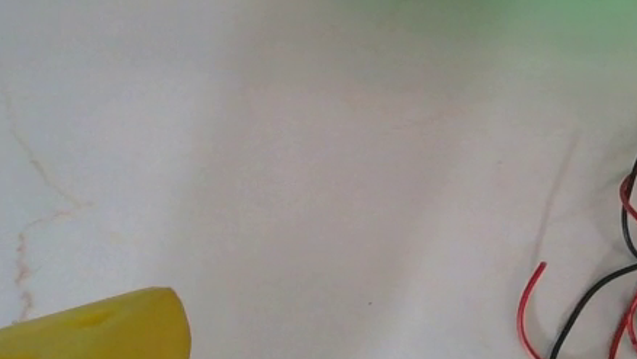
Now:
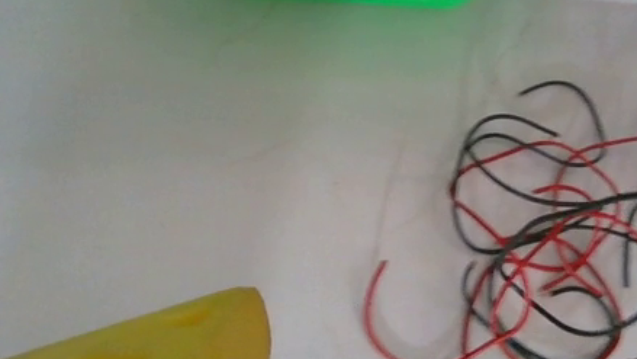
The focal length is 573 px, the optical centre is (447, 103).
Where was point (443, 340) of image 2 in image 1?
[596, 353]
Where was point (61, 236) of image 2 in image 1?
[238, 178]
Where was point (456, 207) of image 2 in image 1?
[626, 207]
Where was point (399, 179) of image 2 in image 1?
[568, 167]
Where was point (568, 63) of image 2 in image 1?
out of view
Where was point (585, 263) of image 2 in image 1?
out of view
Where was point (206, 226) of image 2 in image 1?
[368, 188]
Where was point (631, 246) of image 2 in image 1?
out of view
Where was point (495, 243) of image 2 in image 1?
out of view
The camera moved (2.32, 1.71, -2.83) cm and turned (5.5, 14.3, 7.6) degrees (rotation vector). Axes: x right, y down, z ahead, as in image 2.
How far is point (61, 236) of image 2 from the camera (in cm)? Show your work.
In image 1: (238, 178)
Lens distortion: small
With the camera's turn undone = (238, 178) rotated by (-5.5, -14.3, -7.6) degrees = (67, 291)
Disparity in y = 291 - 236 = 55 px
Pixels from centre = 291 - 103 = 188 px
Depth = (focal length × move down - pixels from centre × move ahead) / disparity = (573 × 1.71 - 188 × (-2.83)) / 55 = (979.83 - (-532.04)) / 55 = 1511.87 / 55 = 27.5 cm
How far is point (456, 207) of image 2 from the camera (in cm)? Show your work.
In image 1: (626, 207)
Lens distortion: small
With the camera's turn undone = (626, 207) rotated by (-5.5, -14.3, -7.6) degrees = (495, 244)
Disparity in x = 495 - 456 = 39 px
Pixels from centre = 495 - 447 = 48 px
Depth = (focal length × move right - pixels from centre × move ahead) / disparity = (573 × 2.32 - 48 × (-2.83)) / 39 = (1329.36 - (-135.84)) / 39 = 1465.2 / 39 = 37.6 cm
